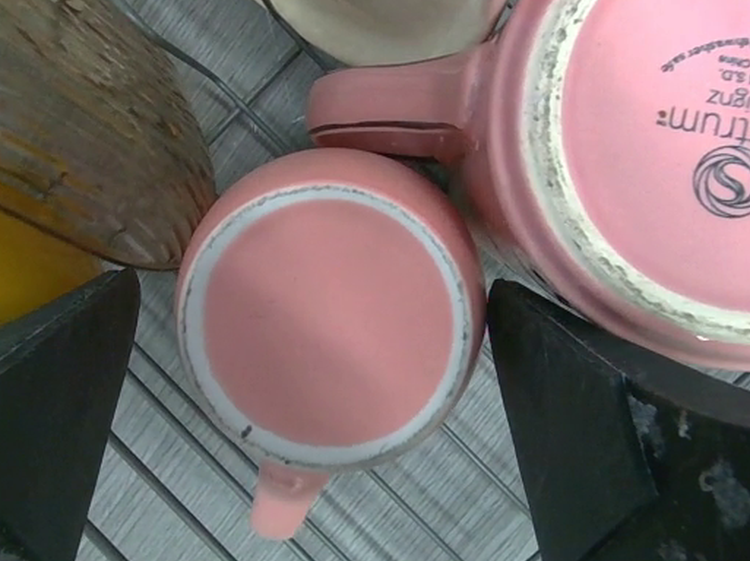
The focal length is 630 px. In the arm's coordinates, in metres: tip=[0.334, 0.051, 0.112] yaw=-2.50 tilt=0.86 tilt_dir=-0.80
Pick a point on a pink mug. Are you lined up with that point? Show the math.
Pink mug: at (332, 289)
Going straight down, the gripper lands at: (307, 294)
Offset right in the image ≈ 0.009 m
Offset up in the image ≈ 0.004 m
Image right, in the arm's axes = (cos(yaw), sin(yaw)) = (cos(-2.50), sin(-2.50)) = (-0.801, -0.598)
Image up, in the arm's axes = (-sin(yaw), cos(yaw)) = (0.598, -0.801)
Move = offset right × image right + offset up × image up = 0.009 × (-0.801, -0.598) + 0.004 × (0.598, -0.801) = (-0.005, -0.009) m
New position = tip + move = (0.334, 0.051) + (-0.005, -0.009) = (0.329, 0.042) m
Distance to move = √((-0.005)² + (-0.009)²) = 0.010 m
Lined up (within 0.02 m)? 0.010 < 0.02, so yes
